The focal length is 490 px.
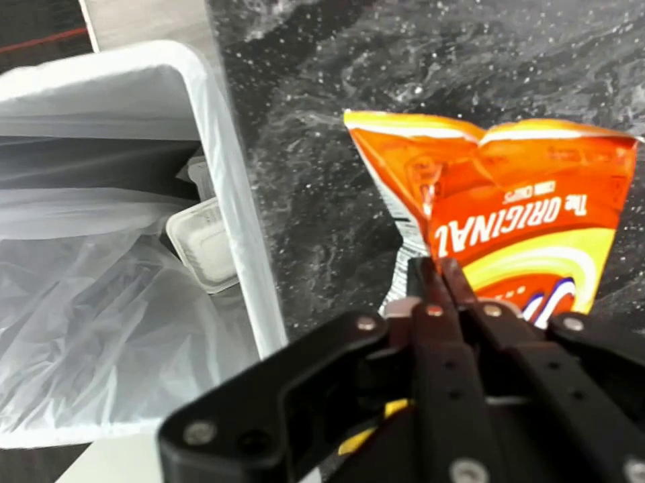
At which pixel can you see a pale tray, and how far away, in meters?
[206, 244], 0.825 meters

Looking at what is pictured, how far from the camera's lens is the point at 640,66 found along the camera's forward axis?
0.730ft

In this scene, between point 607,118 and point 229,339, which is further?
point 229,339

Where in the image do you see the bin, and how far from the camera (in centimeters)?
(226, 181), 42.0 centimeters

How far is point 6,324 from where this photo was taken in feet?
1.89

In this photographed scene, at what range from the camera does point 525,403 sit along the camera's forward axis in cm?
9.4

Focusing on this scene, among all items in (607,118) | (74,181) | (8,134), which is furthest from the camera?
(74,181)

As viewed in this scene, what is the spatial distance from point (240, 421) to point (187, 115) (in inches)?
24.03

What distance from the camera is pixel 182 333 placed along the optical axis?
0.62 metres

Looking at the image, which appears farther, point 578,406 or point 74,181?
point 74,181

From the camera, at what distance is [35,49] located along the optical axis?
1.19m

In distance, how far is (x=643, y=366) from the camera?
102mm

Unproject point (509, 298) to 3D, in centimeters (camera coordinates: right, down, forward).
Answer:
(7.1, 2.2, 18.2)

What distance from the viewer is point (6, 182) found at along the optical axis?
615mm

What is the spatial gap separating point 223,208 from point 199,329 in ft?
0.83

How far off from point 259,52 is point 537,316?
18.2 centimetres

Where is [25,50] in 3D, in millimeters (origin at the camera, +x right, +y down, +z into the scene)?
(-696, -450, 1200)

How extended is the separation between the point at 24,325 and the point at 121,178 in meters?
0.28

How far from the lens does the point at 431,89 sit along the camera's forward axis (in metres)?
0.24
